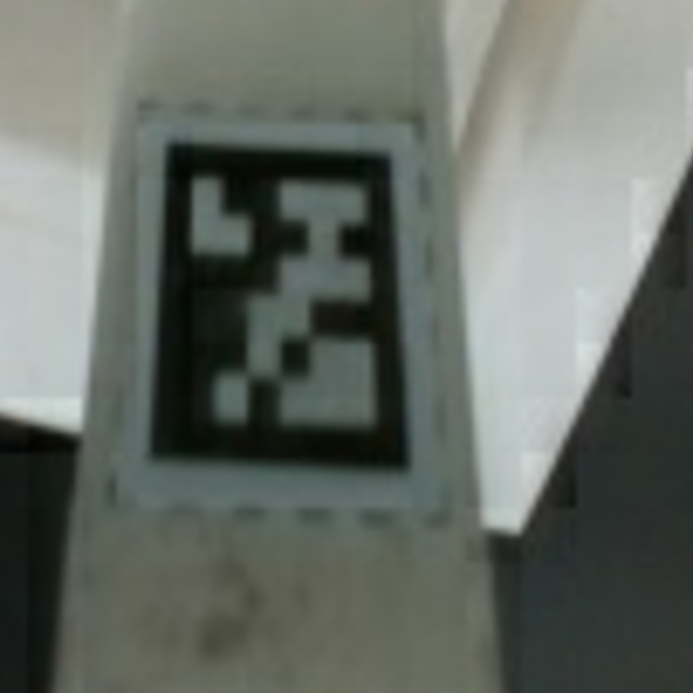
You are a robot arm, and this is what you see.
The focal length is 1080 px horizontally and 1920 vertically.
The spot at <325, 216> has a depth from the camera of 8.9 cm.
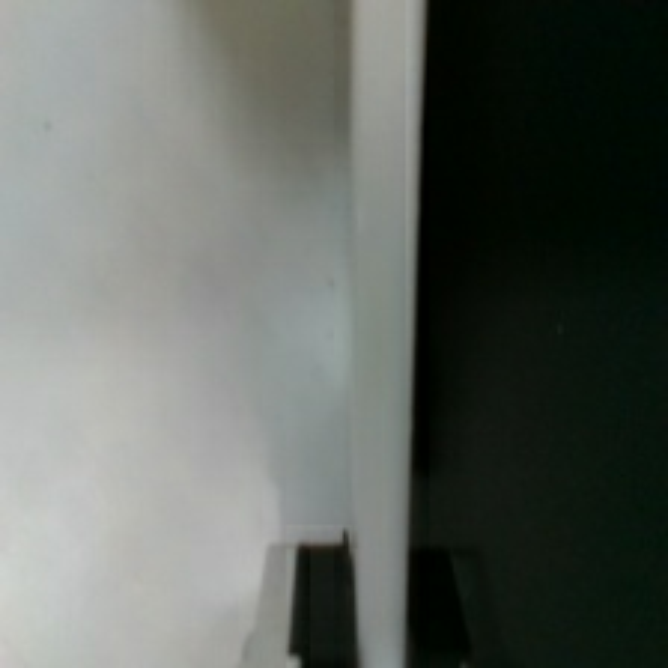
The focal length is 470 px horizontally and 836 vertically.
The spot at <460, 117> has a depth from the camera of 9.3 cm.
